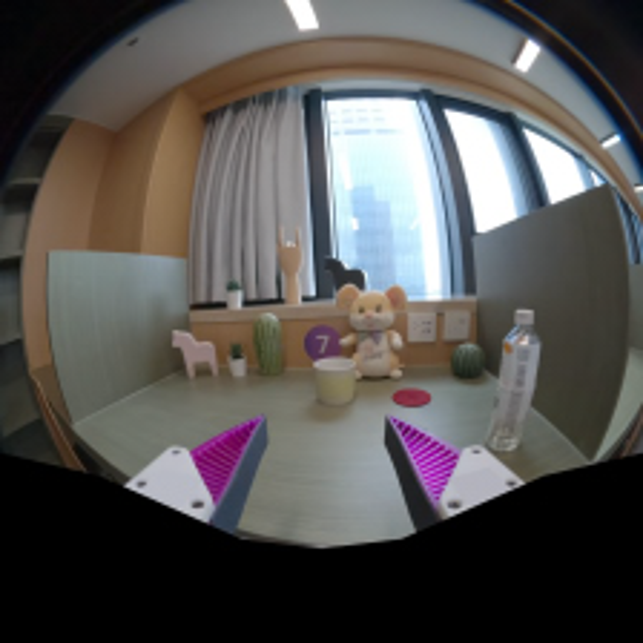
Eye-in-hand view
camera depth of the point at [268, 262] - 1.07 meters
depth at the point at [268, 274] - 1.08 meters
larger camera distance the point at [236, 233] or the point at [351, 242] - the point at [351, 242]
depth order the point at [417, 403] vs the point at [432, 231] - farther - the point at [432, 231]
range to the point at [176, 254] - 1.06 meters
